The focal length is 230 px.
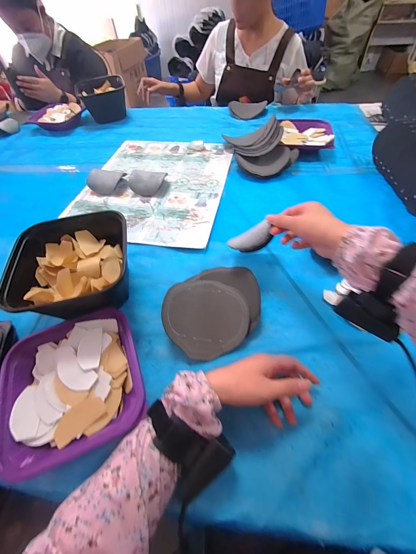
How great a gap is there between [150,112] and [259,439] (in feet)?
3.77

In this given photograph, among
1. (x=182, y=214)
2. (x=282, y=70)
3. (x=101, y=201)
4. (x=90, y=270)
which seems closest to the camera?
(x=90, y=270)

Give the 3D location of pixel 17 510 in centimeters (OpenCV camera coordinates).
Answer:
(-34.8, 42.8, 42.3)

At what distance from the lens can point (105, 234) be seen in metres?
0.46

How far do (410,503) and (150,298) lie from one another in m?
0.43

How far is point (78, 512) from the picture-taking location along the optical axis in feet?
0.75

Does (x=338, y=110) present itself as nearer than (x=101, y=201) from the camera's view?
No

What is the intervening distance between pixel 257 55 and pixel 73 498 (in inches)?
54.64

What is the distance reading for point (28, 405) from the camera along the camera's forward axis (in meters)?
0.32

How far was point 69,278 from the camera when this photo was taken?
0.37 metres

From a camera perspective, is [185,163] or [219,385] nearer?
[219,385]

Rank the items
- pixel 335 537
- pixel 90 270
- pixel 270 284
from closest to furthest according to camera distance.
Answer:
1. pixel 335 537
2. pixel 90 270
3. pixel 270 284

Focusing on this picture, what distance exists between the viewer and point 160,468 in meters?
0.24

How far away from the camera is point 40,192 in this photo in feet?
2.27

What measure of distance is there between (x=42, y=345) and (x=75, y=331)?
53 mm

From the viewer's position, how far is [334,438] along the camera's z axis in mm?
290

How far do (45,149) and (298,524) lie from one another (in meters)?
1.15

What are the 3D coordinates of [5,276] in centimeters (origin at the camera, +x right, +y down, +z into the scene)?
(-30.9, -0.1, 35.4)

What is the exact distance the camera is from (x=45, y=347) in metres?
0.36

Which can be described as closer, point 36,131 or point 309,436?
point 309,436

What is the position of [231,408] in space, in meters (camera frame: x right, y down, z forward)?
(0.032, 0.179, 0.314)

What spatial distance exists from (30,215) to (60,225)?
0.29 metres

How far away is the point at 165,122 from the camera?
2.916 feet
